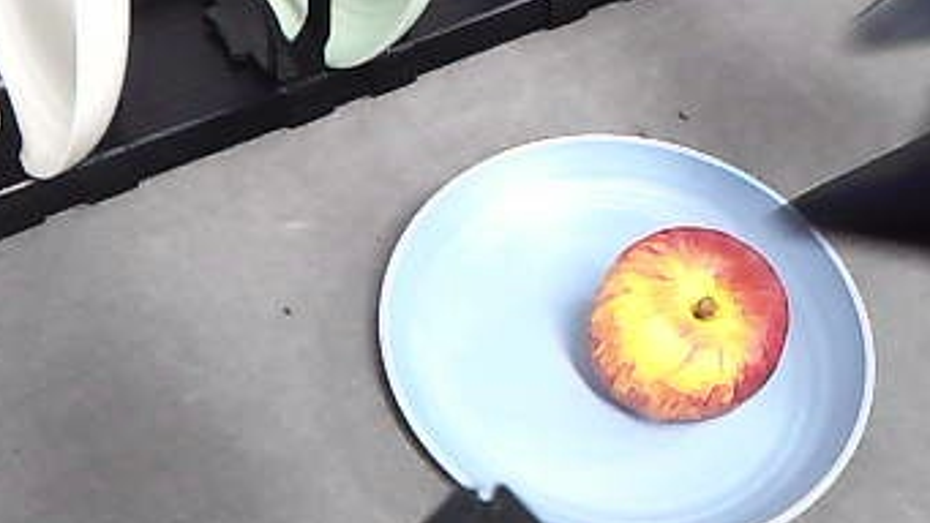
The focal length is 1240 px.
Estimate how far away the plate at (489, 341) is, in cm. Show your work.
True size: about 20.2 cm
Edge pixels: (411, 220), (846, 465)
Size in the image = sqrt((846 - 411)^2 + (465 - 220)^2) = 499 px
Depth = focal length * true size / size in the image = 1240 * 20.2 / 499 = 50.2 cm
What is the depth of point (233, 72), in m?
0.573
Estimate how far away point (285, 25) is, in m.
0.577
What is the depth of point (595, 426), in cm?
48.7
